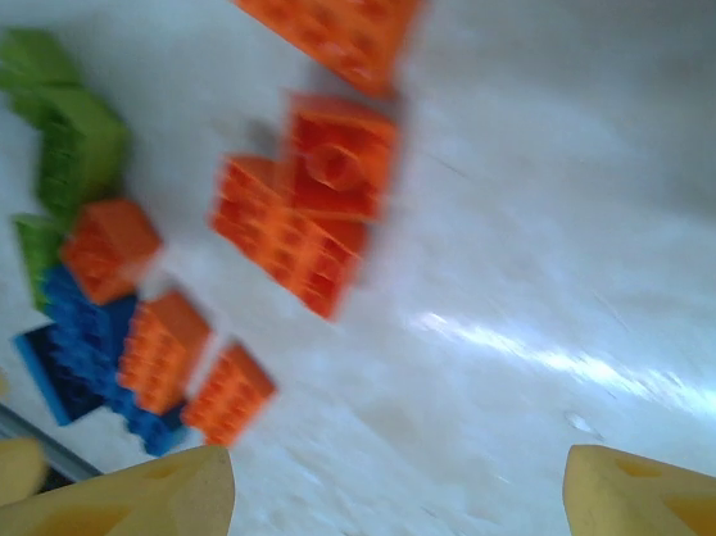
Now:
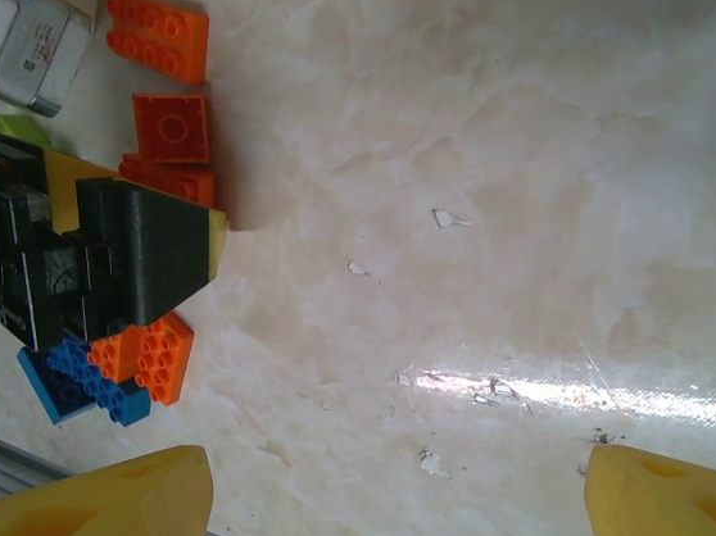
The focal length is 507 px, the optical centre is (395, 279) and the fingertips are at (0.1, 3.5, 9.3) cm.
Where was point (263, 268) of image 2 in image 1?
[418, 366]
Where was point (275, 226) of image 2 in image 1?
[455, 326]
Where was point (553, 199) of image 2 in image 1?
out of view
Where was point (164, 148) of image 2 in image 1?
[316, 194]
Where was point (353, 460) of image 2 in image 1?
out of view
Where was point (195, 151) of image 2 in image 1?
[359, 203]
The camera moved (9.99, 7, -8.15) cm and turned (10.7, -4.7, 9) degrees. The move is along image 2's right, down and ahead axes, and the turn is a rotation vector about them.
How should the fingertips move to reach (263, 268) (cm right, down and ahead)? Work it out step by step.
In image 1: (418, 366)
Lens distortion: small
With the camera's turn undone = (418, 366) rotated by (-10.7, 4.7, -9) degrees = (484, 460)
Disparity in x = 484 - 263 = 221 px
Pixels from centre = 484 - 395 = 89 px
Depth = (focal length * move right - pixels from centre * move ahead) / disparity = (507 * 9.99 - 89 * (-8.15)) / 221 = (5064.93 - (-725.35)) / 221 = 5790.28 / 221 = 26.2 cm
Right of the camera = (x - centre x) * depth / focal length = (263 - 395) * 26.2 / 507 = -6.8 cm
Down from the camera = (y - centre y) * depth / focal length = (268 - 279) * 26.2 / 507 = -0.6 cm
From the fingertips = (right, down, depth) - fingertips = (-6.8, -0.6, 26.2) - (0.1, 3.5, 9.3) = (-6.9, -4.1, 16.9) cm
Is that point where the fingertips would close? no
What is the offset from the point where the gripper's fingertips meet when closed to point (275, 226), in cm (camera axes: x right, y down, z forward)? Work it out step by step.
In image 1: (455, 326)
Lens distortion: small
With the camera's turn undone = (455, 326) rotated by (-10.7, 4.7, -9) degrees = (515, 411)
Disparity in x = 515 - 275 = 240 px
Pixels from centre = 515 - 395 = 120 px
Depth = (focal length * move right - pixels from centre * move ahead) / disparity = (507 * 9.99 - 120 * (-8.15)) / 240 = (5064.93 - (-978)) / 240 = 6042.93 / 240 = 25.2 cm
Right of the camera = (x - centre x) * depth / focal length = (275 - 395) * 25.2 / 507 = -6.0 cm
Down from the camera = (y - centre y) * depth / focal length = (226 - 279) * 25.2 / 507 = -2.6 cm
From the fingertips = (right, down, depth) - fingertips = (-6.0, -2.6, 25.2) - (0.1, 3.5, 9.3) = (-6.1, -6.1, 15.9) cm
Is that point where the fingertips would close? no
